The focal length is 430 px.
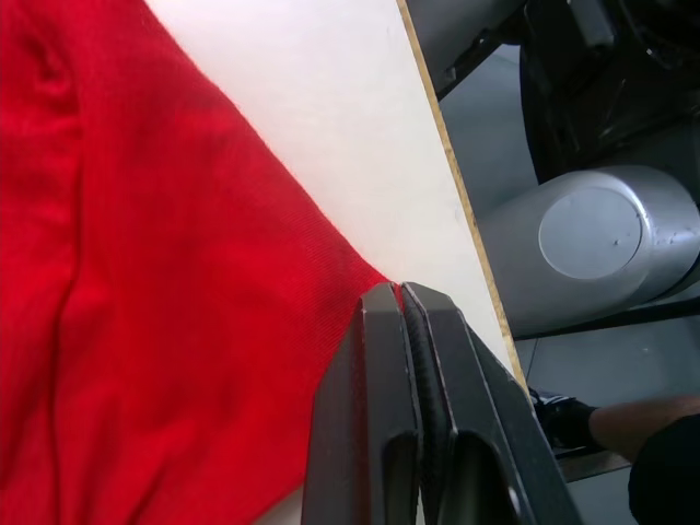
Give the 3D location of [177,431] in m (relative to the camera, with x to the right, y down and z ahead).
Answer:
(-0.043, 0.043, 0.106)

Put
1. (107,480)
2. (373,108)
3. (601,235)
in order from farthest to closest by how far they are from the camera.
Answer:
(601,235), (373,108), (107,480)

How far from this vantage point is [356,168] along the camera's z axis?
0.138 metres

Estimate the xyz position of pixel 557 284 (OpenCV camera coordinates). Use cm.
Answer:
(12.3, 1.4, 25.3)

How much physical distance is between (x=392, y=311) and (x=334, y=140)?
0.262 feet

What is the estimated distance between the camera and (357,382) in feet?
0.219

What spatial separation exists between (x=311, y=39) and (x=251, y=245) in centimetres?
8.9

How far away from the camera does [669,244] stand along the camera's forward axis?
0.223 m

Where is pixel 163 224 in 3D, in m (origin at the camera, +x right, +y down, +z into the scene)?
(-0.049, -0.009, 0.112)

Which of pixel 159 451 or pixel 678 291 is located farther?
pixel 678 291

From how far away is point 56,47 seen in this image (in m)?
0.115

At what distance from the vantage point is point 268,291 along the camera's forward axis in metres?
0.105

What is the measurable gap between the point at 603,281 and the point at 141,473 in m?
0.238

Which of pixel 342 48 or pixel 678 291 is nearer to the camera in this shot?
pixel 342 48

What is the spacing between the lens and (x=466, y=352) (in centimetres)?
6.9

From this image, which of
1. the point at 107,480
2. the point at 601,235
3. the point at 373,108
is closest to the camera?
the point at 107,480

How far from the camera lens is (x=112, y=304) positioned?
11.2 centimetres

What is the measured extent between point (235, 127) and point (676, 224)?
0.763ft

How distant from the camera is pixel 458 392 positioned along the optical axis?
62 mm

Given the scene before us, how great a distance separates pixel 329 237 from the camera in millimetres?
108

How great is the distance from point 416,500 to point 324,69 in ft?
0.448

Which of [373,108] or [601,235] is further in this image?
[601,235]
